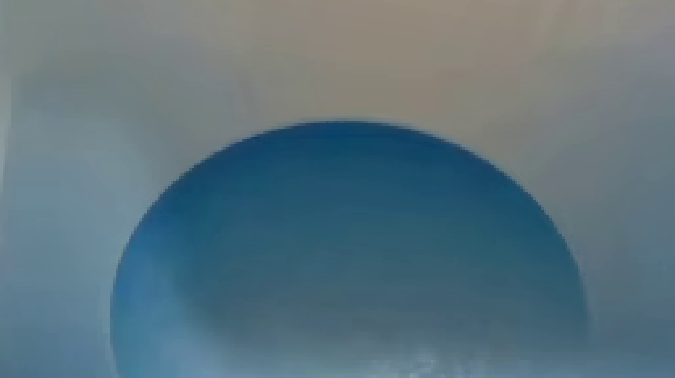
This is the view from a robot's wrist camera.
1. how far apart the surface at (258, 169) and the surface at (319, 208)
(Unit: centimetres)
0.6
2. Camera distance of the surface at (319, 208) in centimetres?
7.5
3. What's the distance to the surface at (468, 355) from the camera position in centimetres?
8.1
4. Determine the distance from the surface at (169, 143) to the surface at (587, 6). (Unit: centimetres)
3.6
5. What's the depth of the surface at (668, 360) in this frame in centimetres?
8.0
6. What distance is there between the surface at (668, 360) and the surface at (468, 355) in centimetres?
1.9
